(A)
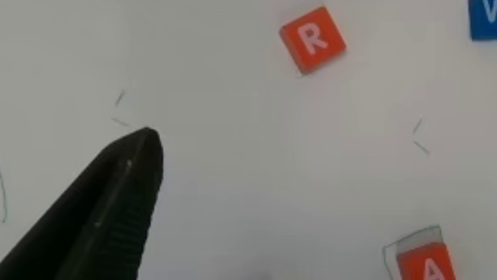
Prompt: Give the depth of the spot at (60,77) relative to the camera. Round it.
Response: 34 centimetres.

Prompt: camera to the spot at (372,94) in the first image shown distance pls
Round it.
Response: 37 centimetres.

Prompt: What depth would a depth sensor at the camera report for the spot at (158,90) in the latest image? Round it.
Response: 35 centimetres.

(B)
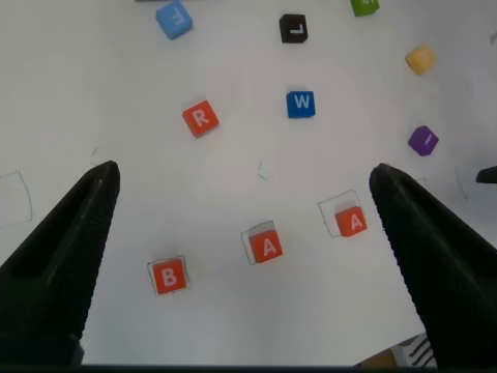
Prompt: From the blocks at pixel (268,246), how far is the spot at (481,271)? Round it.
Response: 30 centimetres.

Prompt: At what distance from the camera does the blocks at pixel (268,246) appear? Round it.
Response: 38 centimetres.

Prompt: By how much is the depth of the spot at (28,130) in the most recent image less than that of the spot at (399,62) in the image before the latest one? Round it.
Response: 6 centimetres.

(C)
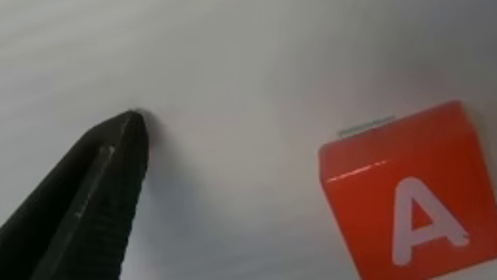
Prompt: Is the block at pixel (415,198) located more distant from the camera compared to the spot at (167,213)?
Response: Nope.

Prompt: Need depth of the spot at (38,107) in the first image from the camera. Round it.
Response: 34 centimetres.

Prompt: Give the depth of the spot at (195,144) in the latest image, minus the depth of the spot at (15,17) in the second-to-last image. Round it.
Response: -19 centimetres.

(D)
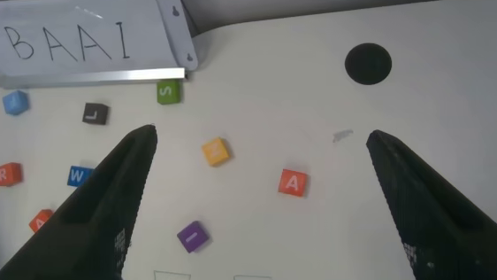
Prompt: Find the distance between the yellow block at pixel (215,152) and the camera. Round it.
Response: 38 centimetres.

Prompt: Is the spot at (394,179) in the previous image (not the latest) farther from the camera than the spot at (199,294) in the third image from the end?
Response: Nope.

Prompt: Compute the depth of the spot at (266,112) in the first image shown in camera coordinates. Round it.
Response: 36 centimetres.

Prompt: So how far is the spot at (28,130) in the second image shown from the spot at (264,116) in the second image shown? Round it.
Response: 26 centimetres.

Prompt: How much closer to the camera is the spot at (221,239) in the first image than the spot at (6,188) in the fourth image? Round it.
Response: 9 centimetres.

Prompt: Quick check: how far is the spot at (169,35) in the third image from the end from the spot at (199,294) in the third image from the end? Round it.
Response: 29 centimetres.

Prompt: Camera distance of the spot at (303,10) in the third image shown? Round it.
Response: 11 centimetres.

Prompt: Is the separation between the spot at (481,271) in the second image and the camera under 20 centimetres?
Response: Yep.

